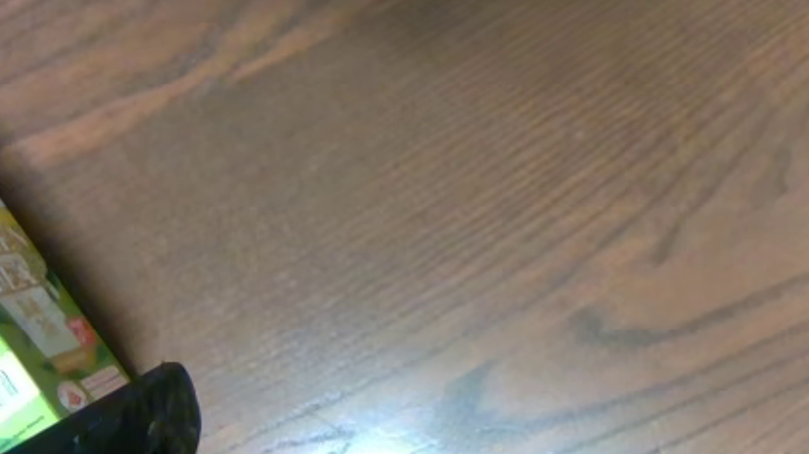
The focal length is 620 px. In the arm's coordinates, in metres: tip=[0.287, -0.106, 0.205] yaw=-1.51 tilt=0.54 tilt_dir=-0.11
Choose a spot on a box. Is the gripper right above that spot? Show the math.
Box: pixel (0, 359)
Going straight down, the gripper lands at: (455, 295)
Gap right in the image ≈ -0.176 m
Gap up in the image ≈ -0.019 m
Image right, in the arm's axes = (cos(yaw), sin(yaw)) = (cos(-1.51), sin(-1.51)) = (0.061, -0.998)
Image up, in the arm's axes = (-sin(yaw), cos(yaw)) = (0.998, 0.061)
Move = gap right · image right + gap up · image up = -0.176 · (0.061, -0.998) + (-0.019) · (0.998, 0.061) = (-0.030, 0.174) m
Target = tip + move = (0.287, -0.106) + (-0.030, 0.174) = (0.257, 0.068) m
Length of the move = √((-0.030)² + 0.174²) = 0.177 m
Lined up (within 0.02 m)? 0.177 ≥ 0.02, so no
